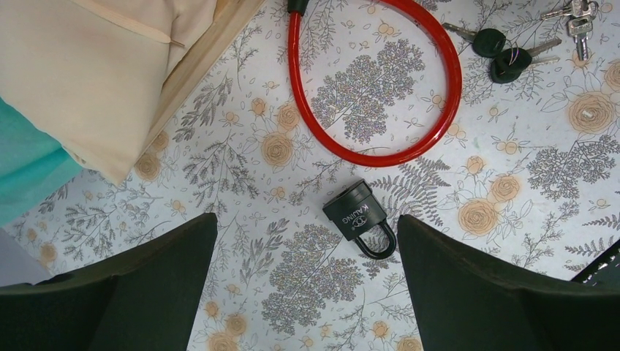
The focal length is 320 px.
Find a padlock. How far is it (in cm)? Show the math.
Position in the image: (354, 210)
Edges: (341, 192), (388, 257)
Size in pixels = √((388 − 341)² + (257 − 192)²) = 80 px
True size ≈ 9.1 cm
Distance = focal length × true size / size in pixels = 320 × 9.1 / 80 = 36.4 cm
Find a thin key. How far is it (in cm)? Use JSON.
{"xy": [487, 40], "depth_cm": 31.3}
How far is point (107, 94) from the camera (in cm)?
29.4
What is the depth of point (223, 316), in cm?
41.7
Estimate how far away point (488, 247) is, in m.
0.341
